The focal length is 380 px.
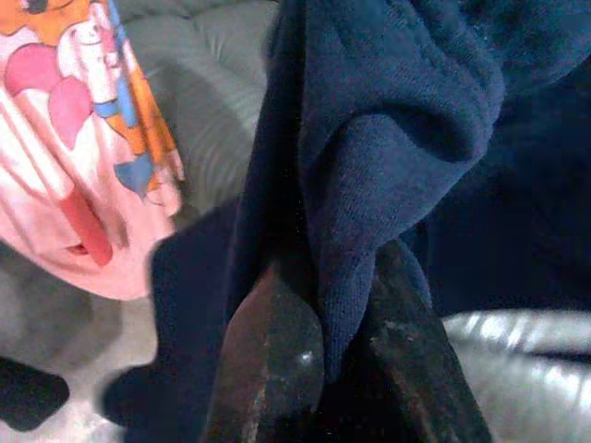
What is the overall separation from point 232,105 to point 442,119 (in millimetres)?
576

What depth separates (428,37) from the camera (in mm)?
70

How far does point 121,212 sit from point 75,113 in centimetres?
15.7

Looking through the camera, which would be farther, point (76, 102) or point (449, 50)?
point (76, 102)

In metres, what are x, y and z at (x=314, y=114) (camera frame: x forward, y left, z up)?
(0.062, -0.003, 0.017)

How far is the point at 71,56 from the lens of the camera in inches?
16.87

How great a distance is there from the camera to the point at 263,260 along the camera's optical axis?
75mm

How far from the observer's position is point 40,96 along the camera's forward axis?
44.4cm

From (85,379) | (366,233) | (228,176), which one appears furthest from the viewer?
(85,379)

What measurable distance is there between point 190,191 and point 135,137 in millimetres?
120

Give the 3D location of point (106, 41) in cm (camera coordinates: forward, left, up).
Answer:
(42.9, 21.9, 20.4)

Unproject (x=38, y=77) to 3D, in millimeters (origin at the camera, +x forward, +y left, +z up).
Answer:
(430, 298, 163)

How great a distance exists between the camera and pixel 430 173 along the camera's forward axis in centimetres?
6.8

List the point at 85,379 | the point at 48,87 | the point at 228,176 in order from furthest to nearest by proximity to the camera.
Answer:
1. the point at 85,379
2. the point at 228,176
3. the point at 48,87

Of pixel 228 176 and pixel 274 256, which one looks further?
pixel 228 176

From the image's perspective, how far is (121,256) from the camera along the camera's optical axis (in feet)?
2.007

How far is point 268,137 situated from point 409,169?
0.029 meters

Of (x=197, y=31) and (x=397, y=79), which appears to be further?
(x=197, y=31)

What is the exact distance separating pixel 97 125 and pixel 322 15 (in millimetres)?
498

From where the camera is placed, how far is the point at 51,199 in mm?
505

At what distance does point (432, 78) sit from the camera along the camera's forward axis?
0.065 m

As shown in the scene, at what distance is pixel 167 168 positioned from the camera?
1.854 feet
